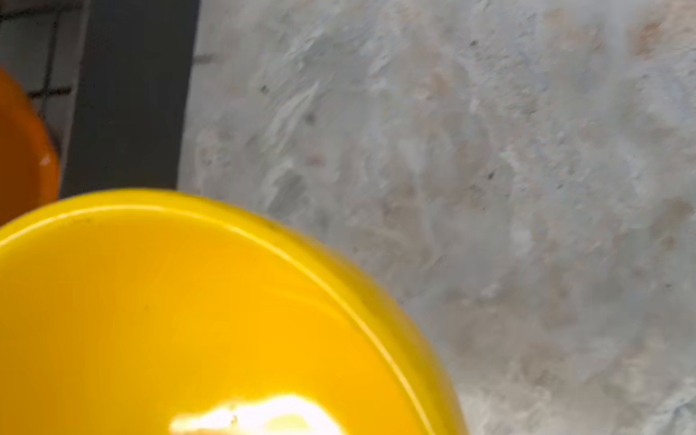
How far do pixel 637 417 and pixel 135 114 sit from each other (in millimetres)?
199

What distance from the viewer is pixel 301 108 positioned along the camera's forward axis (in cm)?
26.0

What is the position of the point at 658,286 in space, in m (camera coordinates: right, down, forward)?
(0.102, 0.021, 0.185)

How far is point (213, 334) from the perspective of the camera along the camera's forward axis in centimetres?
13.4

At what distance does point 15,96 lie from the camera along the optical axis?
0.258m

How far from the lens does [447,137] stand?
228 millimetres

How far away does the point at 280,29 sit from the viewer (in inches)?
10.68

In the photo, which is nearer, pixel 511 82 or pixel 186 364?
pixel 186 364

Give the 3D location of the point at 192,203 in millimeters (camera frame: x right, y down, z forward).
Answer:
(-23, -2, 105)

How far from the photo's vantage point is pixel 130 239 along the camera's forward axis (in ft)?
0.412

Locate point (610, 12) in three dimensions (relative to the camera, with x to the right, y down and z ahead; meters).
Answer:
(0.097, -0.071, 0.207)

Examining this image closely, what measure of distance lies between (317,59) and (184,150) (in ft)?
0.231

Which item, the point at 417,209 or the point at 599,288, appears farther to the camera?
the point at 417,209

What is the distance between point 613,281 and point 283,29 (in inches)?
6.65

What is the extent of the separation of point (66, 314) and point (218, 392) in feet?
0.106

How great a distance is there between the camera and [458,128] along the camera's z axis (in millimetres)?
226

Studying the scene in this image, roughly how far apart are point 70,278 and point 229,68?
165 mm

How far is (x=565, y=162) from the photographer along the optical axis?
20.6 cm

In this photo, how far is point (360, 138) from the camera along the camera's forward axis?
246 mm

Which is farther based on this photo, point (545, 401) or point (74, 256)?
point (545, 401)

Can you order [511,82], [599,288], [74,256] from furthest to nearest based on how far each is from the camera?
[511,82] > [599,288] > [74,256]

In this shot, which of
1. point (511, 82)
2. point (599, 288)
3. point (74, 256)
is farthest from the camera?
point (511, 82)

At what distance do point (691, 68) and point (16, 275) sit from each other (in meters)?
0.196
